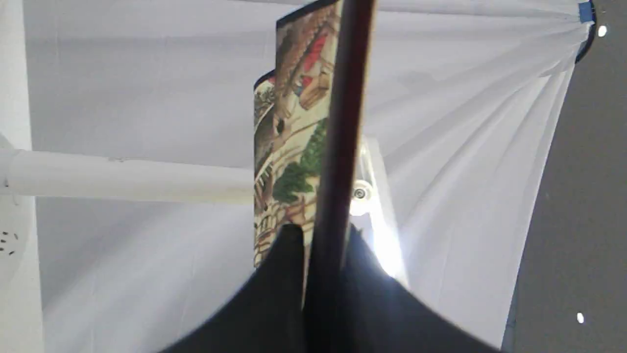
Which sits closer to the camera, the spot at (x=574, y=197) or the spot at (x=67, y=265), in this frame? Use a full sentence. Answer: Comparing the spot at (x=574, y=197) and the spot at (x=67, y=265), the smaller distance from the camera belongs to the spot at (x=67, y=265).
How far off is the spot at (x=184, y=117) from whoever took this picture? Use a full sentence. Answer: The camera is separated from the spot at (x=184, y=117) by 45.3 inches.
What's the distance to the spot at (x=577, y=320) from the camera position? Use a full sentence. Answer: The photo places the spot at (x=577, y=320) at a depth of 59.6 inches.
